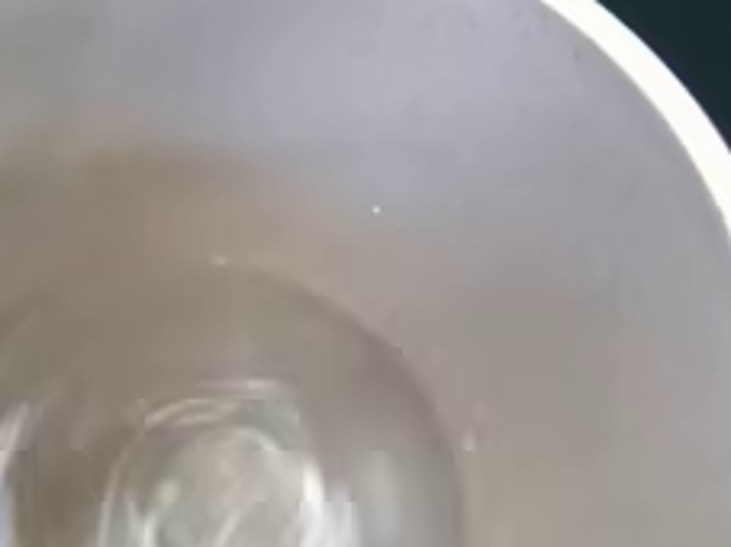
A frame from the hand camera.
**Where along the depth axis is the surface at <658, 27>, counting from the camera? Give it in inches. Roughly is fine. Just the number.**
12

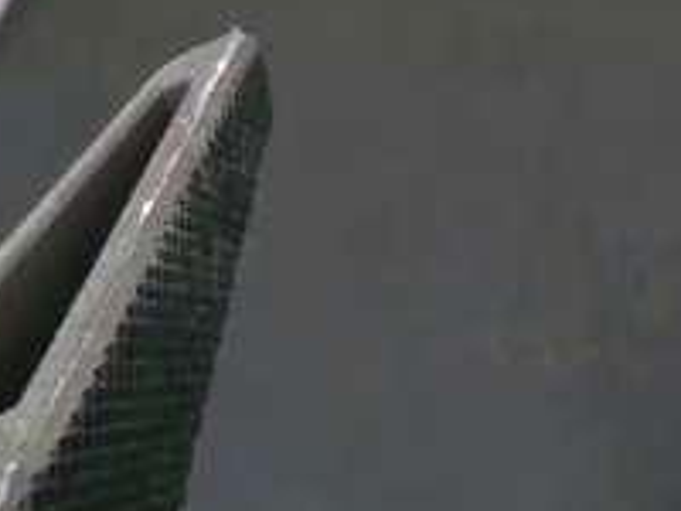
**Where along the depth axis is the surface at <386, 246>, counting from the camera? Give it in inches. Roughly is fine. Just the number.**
15

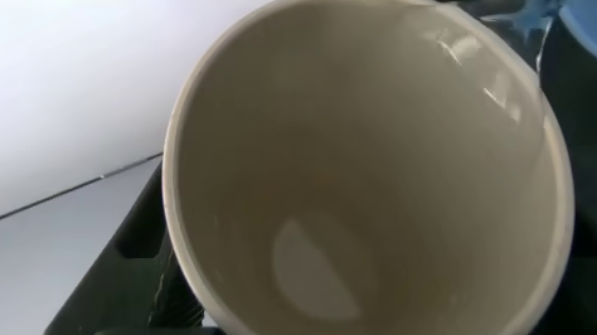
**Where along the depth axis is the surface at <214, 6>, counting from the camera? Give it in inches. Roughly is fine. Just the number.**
12

